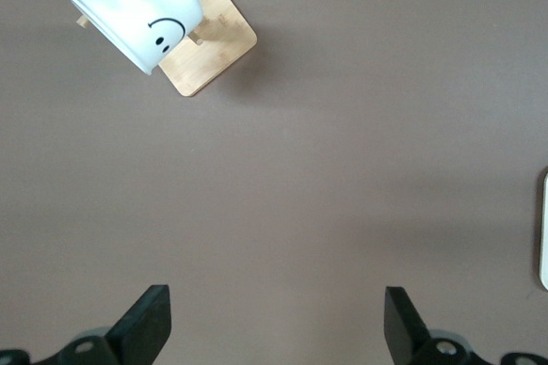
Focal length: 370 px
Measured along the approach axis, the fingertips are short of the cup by 18 cm.
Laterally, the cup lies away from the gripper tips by 13 cm left.
